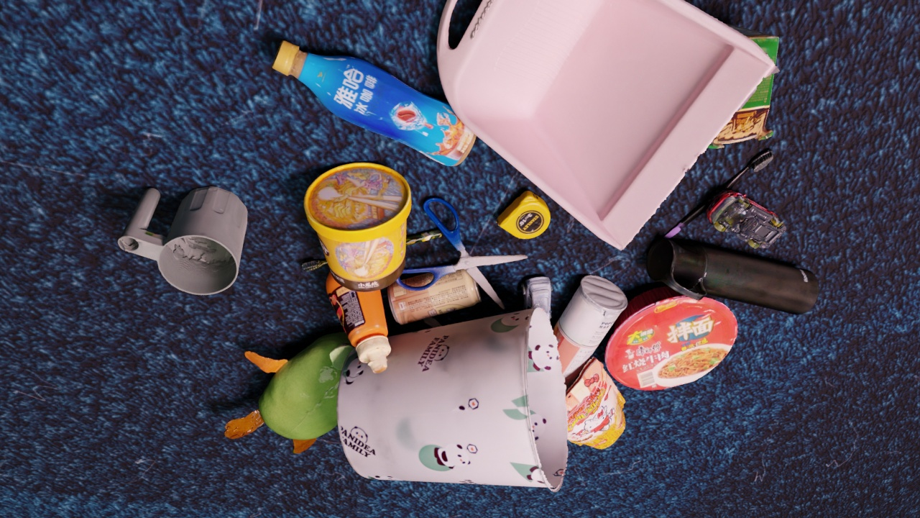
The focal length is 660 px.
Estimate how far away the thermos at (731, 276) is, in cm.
90.7
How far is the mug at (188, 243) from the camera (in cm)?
74.6
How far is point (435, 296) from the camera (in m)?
0.847
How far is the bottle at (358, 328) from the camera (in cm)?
82.4
